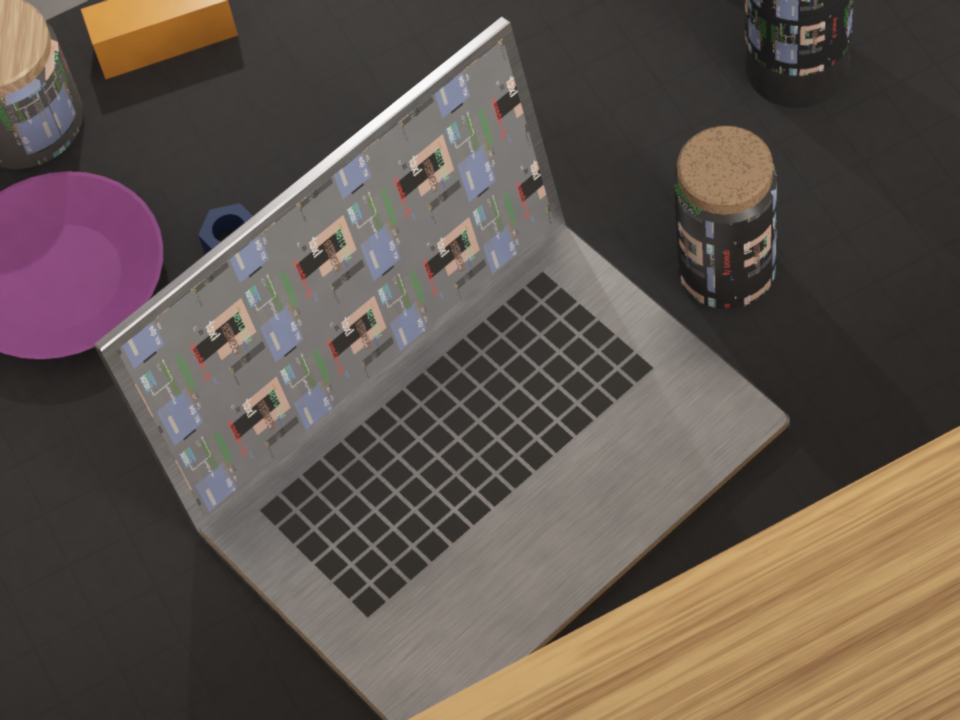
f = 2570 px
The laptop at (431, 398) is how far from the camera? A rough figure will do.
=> 1.8 m.
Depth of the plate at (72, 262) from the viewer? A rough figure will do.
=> 1.9 m.
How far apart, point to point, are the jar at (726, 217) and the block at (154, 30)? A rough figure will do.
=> 0.5 m.
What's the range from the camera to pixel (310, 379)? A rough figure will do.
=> 1.7 m.
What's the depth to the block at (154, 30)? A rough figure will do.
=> 1.9 m.
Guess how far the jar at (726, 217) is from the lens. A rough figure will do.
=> 1.7 m.
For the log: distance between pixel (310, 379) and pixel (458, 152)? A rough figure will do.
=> 0.2 m.
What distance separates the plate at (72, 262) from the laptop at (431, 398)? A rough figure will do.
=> 0.3 m.
